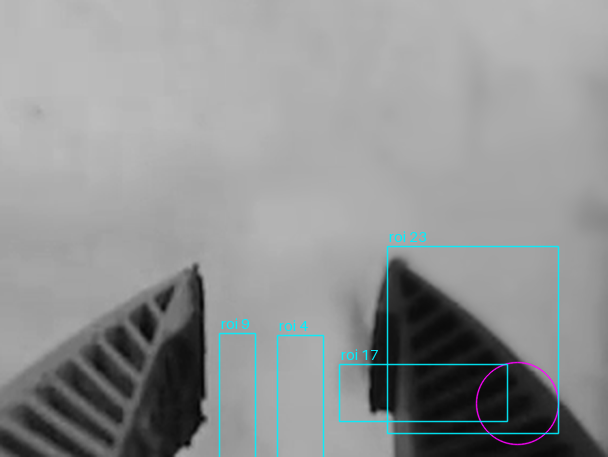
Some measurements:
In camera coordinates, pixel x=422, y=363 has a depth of 113 millimetres.
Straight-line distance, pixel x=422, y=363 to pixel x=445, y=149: 53 millimetres.
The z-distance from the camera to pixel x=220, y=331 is 156 millimetres.
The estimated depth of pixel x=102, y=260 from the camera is 155 millimetres.
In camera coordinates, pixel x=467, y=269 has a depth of 157 millimetres.
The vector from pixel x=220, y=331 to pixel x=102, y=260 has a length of 22 millimetres.
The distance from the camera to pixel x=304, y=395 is 157 millimetres.
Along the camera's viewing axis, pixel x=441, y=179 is 157 millimetres out.
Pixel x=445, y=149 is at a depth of 157 millimetres.
